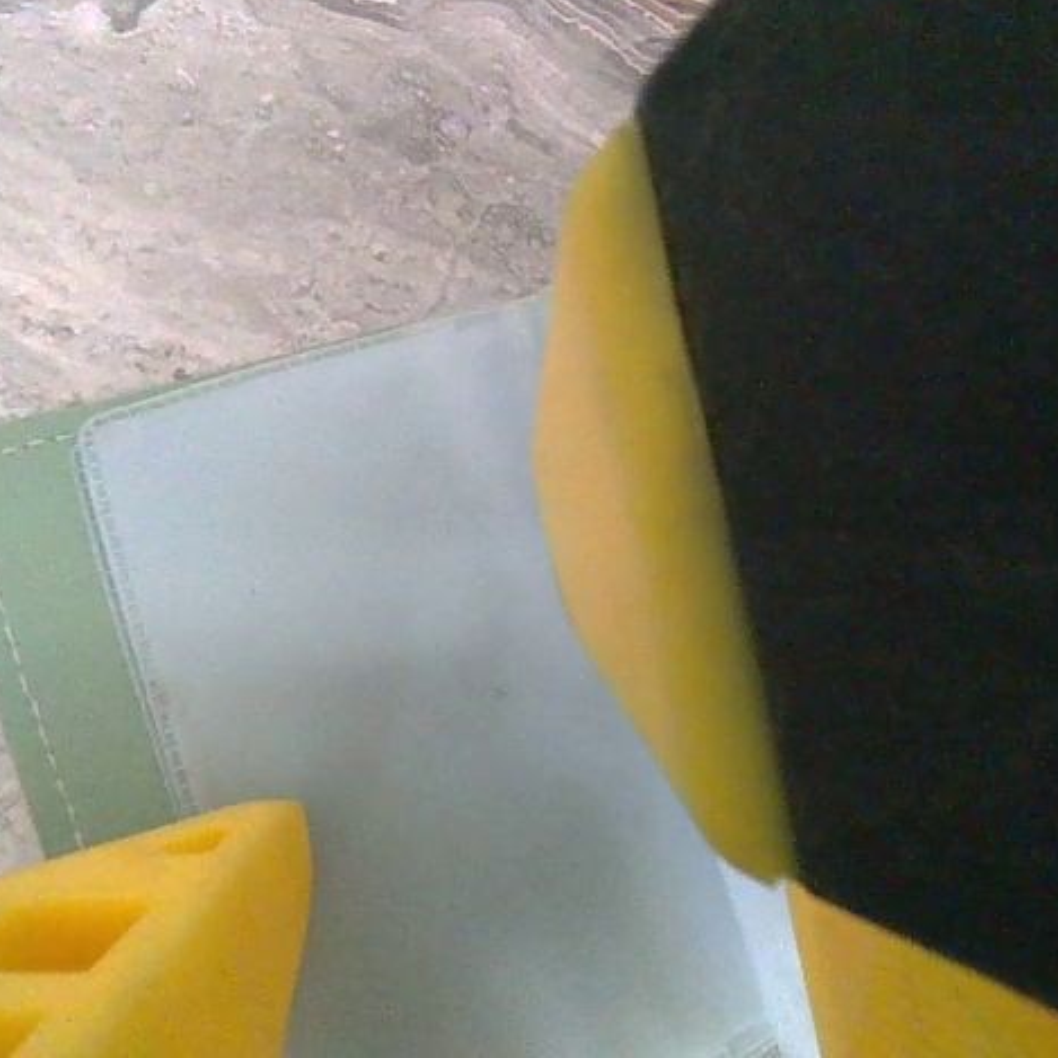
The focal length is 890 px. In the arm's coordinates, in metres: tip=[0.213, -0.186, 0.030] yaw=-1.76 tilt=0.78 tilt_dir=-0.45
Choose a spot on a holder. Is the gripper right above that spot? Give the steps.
Holder: at (19, 630)
Going straight down, the gripper lands at: (520, 843)
Gap right in the image ≈ -0.060 m
Gap up in the image ≈ 0.024 m
Image right, in the arm's axes = (cos(yaw), sin(yaw)) = (cos(-1.76), sin(-1.76)) = (-0.188, -0.982)
Image up, in the arm's axes = (-sin(yaw), cos(yaw)) = (0.982, -0.188)
Move = gap right × image right + gap up × image up = -0.060 × (-0.188, -0.982) + 0.024 × (0.982, -0.188) = (0.035, 0.054) m
Target = tip + move = (0.213, -0.186) + (0.035, 0.054) = (0.248, -0.132) m
Distance to move = √(0.035² + 0.054²) = 0.064 m
Lined up (within 0.02 m)? 0.064 ≥ 0.02, so no
